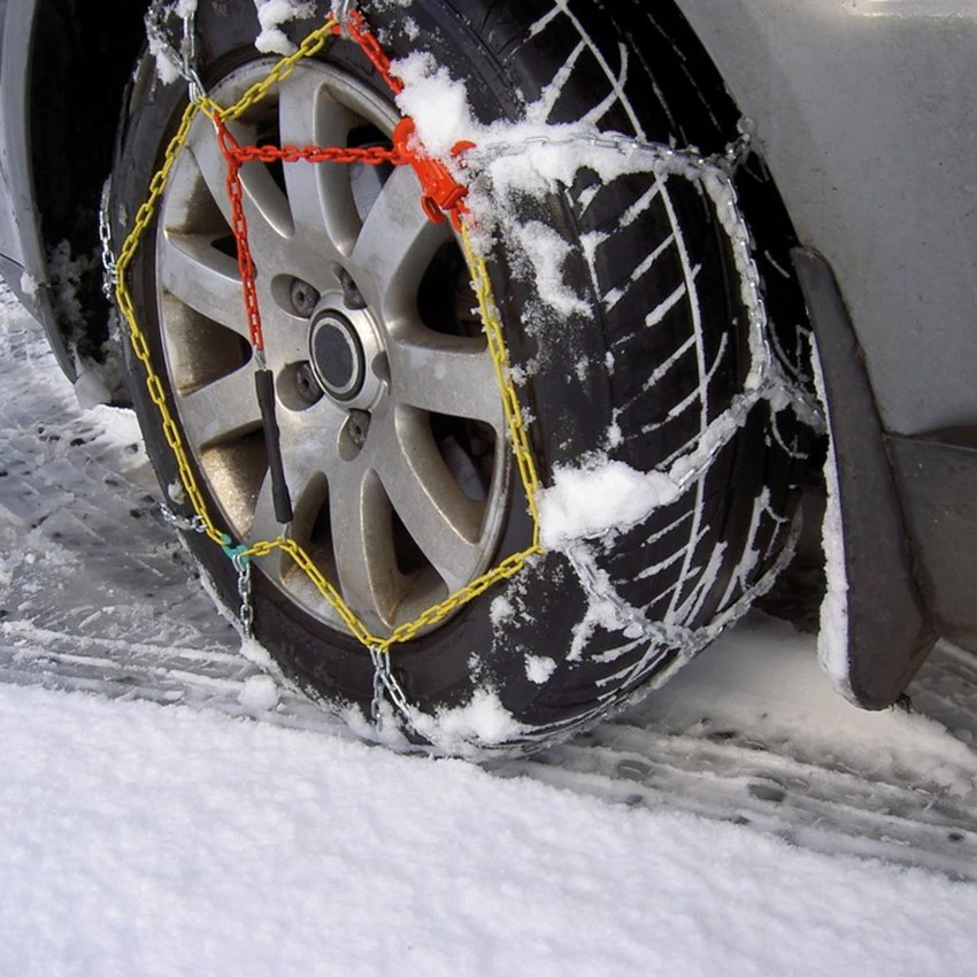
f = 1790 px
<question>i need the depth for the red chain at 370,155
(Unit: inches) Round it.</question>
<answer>roughly 51 in</answer>
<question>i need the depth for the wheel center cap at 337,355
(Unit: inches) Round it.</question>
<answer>roughly 55 in</answer>
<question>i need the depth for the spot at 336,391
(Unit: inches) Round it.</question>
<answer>roughly 56 in</answer>
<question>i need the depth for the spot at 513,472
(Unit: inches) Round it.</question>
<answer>roughly 51 in</answer>
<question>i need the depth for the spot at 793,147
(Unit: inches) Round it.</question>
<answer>roughly 44 in</answer>
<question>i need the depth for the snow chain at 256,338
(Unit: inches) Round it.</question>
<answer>roughly 58 in</answer>
